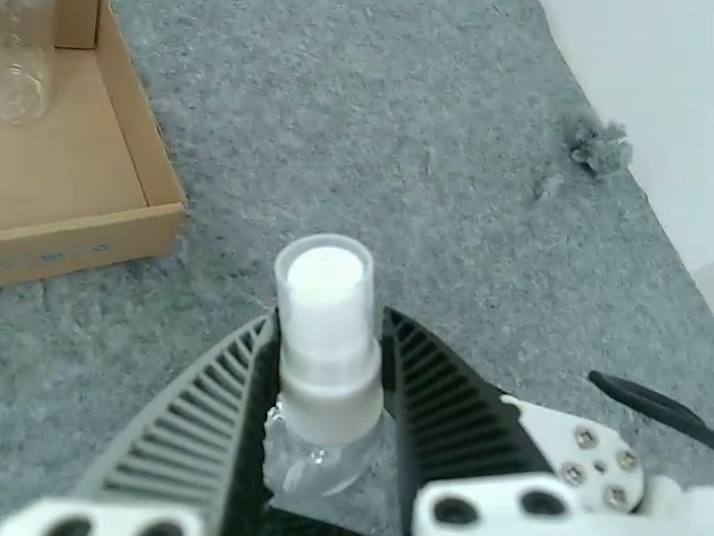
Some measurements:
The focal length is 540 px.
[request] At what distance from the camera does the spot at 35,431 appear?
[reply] Around 23.7 centimeters
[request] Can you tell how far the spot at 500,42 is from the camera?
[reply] Around 49.5 centimeters
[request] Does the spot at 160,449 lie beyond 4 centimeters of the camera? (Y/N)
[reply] Y
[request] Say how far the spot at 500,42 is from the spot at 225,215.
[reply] Around 32.4 centimeters
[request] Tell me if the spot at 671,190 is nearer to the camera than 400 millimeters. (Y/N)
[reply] N
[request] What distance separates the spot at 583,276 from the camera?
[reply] Around 41.9 centimeters
